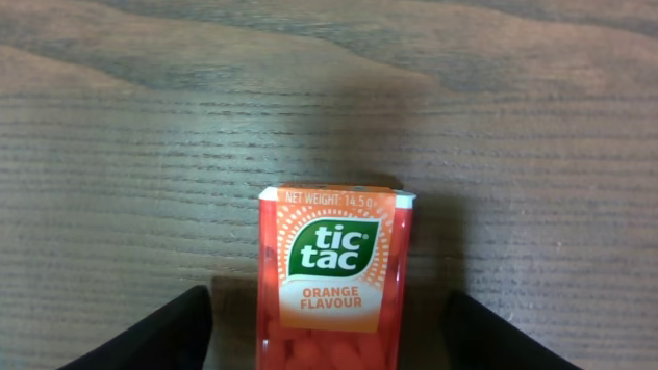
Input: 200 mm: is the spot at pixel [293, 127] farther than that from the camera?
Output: No.
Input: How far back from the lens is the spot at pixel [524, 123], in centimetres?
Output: 9.4 cm.
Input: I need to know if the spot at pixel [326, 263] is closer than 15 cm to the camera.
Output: Yes.
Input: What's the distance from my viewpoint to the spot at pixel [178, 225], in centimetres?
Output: 9.6 cm.
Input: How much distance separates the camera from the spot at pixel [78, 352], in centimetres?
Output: 9.9 cm.
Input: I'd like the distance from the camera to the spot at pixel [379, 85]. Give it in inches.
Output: 3.7 in.
